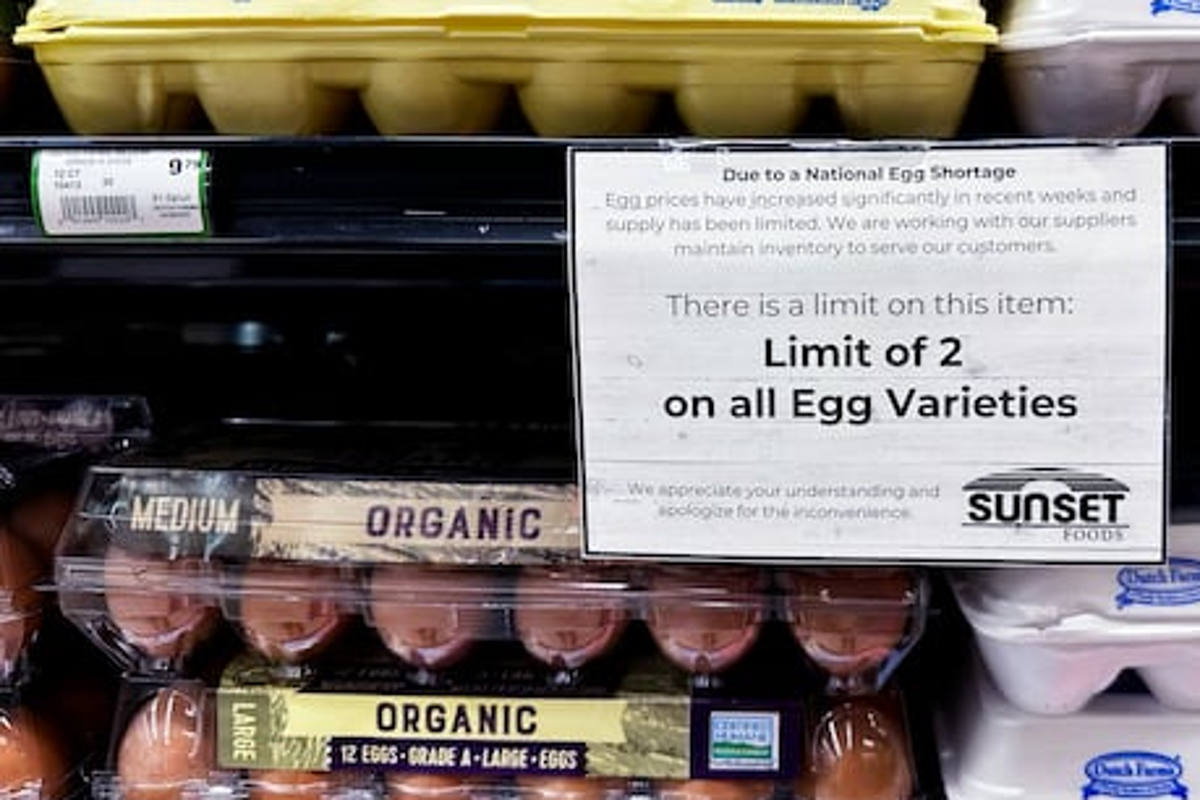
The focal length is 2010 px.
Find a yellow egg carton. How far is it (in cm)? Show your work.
Pixel: (511, 24)
Opposite edges: (16, 32), (989, 24)
Size in pixels = √((989 - 16)² + (32 - 24)²) = 973 px
Actual size ≈ 29.7 cm
Distance = focal length · actual size / size in pixels = 2010 · 29.7 / 973 = 61.4 cm
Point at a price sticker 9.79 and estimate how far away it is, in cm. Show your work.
Pixel: (121, 192)
Opposite edges: (32, 192), (205, 192)
Size in pixels = 205 - 32 = 173 px
Actual size ≈ 5.2 cm
Distance = focal length · actual size / size in pixels = 2010 · 5.2 / 173 = 60.4 cm
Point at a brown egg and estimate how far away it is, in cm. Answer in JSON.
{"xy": [858, 783], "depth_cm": 66.5}
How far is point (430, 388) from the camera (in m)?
0.839
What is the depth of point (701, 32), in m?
0.608
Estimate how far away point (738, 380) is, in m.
0.610
